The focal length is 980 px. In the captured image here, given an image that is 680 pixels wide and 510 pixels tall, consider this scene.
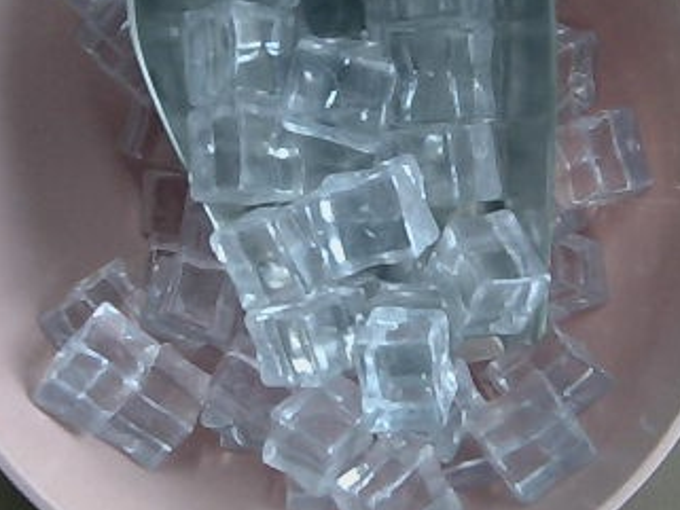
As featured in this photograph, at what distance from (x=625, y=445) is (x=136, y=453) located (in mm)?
128

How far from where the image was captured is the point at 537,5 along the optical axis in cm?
23.1

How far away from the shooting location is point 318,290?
0.243 metres

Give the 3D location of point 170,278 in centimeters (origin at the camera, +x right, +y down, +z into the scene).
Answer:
(-4.7, 0.6, 27.2)

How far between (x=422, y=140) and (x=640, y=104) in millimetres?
72

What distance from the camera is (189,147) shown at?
24.2cm

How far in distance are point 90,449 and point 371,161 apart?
106mm

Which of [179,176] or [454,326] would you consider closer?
[454,326]

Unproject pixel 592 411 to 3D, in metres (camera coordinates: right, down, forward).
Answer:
(0.068, 0.043, 0.266)

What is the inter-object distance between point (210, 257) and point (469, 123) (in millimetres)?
81

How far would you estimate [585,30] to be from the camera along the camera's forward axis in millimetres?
275

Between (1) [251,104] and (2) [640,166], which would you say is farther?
(2) [640,166]

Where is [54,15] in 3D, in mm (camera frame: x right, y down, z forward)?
(-76, -64, 260)

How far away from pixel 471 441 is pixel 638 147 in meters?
0.095

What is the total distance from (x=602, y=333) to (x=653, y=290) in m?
0.022

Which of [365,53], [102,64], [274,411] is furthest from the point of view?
[102,64]

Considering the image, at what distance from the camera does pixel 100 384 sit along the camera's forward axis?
260 millimetres

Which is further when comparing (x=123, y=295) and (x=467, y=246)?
(x=123, y=295)

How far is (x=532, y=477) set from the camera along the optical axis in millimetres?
255

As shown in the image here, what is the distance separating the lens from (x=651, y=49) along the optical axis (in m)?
0.255

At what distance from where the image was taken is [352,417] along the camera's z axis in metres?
0.248

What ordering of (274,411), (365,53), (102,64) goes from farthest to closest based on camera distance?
1. (102,64)
2. (274,411)
3. (365,53)

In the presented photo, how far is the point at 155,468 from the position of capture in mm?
271
